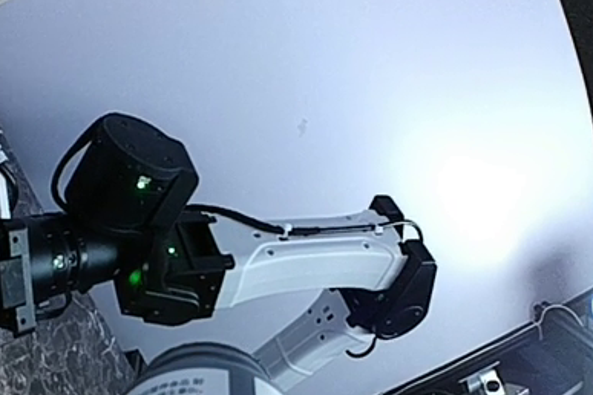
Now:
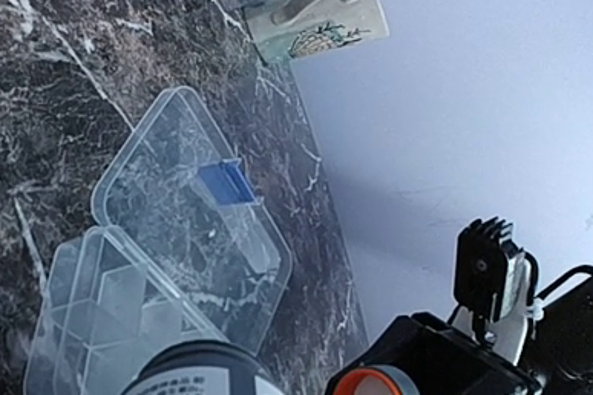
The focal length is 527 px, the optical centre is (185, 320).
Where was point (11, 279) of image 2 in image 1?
out of view
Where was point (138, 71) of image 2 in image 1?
out of view
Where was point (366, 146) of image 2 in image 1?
[52, 107]
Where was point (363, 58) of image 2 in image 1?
[36, 22]
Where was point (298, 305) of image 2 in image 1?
out of view
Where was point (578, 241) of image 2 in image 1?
[293, 148]
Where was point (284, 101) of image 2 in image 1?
out of view
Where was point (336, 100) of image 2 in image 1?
[15, 69]
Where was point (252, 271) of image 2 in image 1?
out of view
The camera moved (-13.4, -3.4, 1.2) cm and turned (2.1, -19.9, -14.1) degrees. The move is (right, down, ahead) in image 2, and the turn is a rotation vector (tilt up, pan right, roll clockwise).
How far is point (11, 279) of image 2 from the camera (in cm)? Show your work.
Match in image 1: out of view, so can't triangulate
Depth ≈ 14.8 cm
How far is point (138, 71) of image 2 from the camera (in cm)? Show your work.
Match in image 1: out of view, so can't triangulate
Depth ≈ 24.7 cm
